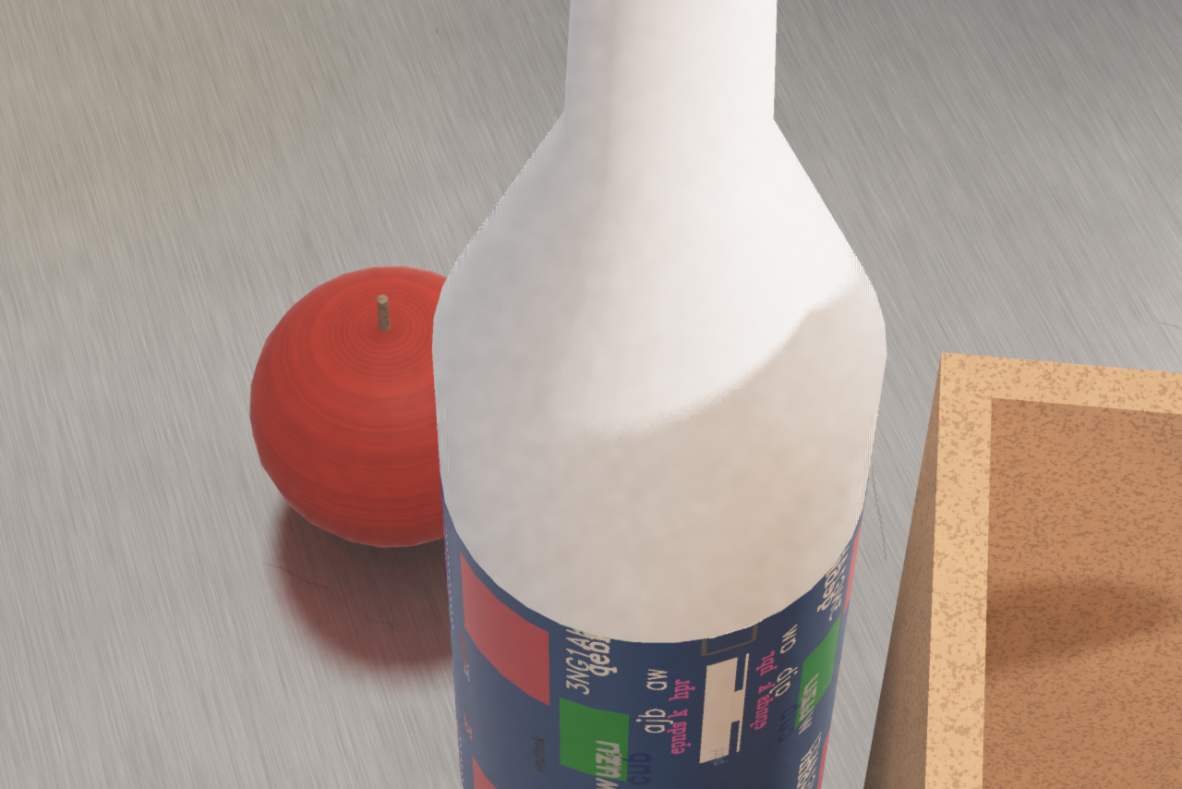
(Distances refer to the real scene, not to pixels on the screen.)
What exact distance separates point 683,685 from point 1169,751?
0.09 meters

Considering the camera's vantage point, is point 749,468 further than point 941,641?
Yes

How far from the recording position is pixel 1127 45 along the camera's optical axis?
756 millimetres

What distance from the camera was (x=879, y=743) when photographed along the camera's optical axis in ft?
1.60

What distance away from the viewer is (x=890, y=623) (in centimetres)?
64.7

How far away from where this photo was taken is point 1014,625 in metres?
0.46

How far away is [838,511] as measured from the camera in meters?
0.46

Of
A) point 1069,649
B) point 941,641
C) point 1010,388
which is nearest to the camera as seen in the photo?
point 941,641

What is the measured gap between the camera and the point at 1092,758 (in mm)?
496

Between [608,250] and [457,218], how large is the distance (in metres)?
0.30

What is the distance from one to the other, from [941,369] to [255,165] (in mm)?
348

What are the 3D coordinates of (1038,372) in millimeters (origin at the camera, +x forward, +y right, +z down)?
(415, 67, -3)

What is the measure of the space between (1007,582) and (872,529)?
0.21m

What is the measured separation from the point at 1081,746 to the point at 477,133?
301 mm

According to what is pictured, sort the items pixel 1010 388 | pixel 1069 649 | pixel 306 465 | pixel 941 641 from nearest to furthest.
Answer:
pixel 941 641
pixel 1010 388
pixel 1069 649
pixel 306 465

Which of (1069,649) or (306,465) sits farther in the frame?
(306,465)

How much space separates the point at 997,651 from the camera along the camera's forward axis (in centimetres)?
47.0

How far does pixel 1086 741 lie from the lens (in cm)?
49.1

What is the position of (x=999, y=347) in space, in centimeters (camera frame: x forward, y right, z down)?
(69.5, 10.3, -1.2)

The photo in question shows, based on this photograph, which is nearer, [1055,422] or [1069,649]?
[1055,422]

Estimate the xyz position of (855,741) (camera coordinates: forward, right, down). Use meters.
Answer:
(0.628, 0.060, 0.079)

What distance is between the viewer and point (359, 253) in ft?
2.33

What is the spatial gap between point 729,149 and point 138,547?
0.962ft
